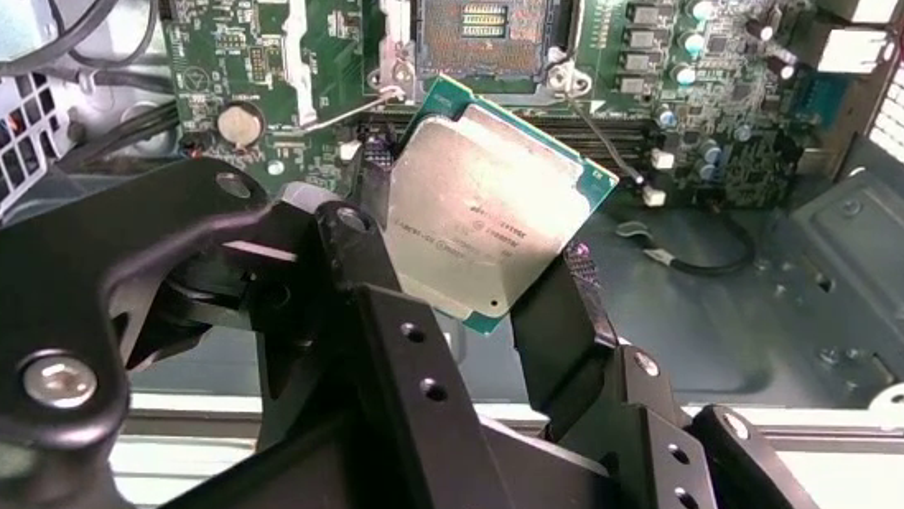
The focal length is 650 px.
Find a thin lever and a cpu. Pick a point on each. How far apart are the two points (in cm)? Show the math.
Thin lever: at (343, 111), depth ~ 31.0 cm
Cpu: at (489, 210), depth ~ 14.3 cm
Gap across the image ~ 8.0 cm
Depth gap = 31.0 - 14.3 = 16.7 cm
Distance = sqrt(gap across the image**2 + depth gap**2) = sqrt(8.0**2 + 16.7**2) = 18.5 cm
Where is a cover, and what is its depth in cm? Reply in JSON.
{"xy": [295, 22], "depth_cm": 23.6}
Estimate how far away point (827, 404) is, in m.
0.224
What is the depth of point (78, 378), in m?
0.063
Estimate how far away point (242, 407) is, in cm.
21.2
